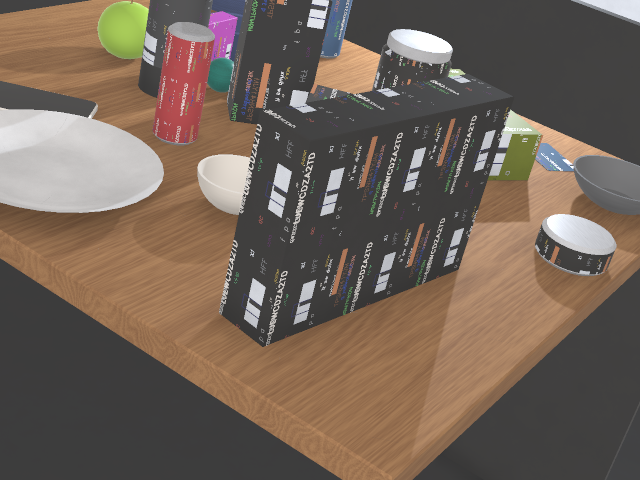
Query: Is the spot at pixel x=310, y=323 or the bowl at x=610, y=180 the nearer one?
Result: spot at pixel x=310, y=323
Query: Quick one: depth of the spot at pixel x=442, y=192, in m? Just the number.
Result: 1.02
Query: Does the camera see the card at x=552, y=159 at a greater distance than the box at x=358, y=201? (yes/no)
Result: yes
